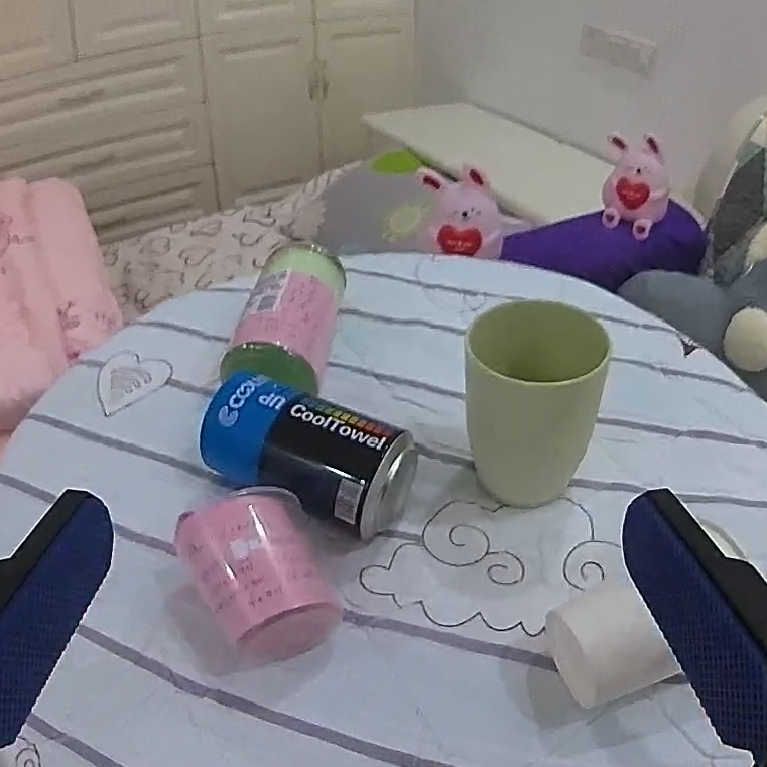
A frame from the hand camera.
Sliding the pale green cup at (536, 356) toward the pink cup at (251, 560)? Push it right or left, as the camera sees it? Left.
A vertical line sweeps across the photo from left to right. Which does it reach last, the blue-black CoolTowel can at (346, 465) or the pale green cup at (536, 356)? The pale green cup.
To blur out the pink cup at (251, 560) for privacy, which half of the image should I blur, left or right? Left.
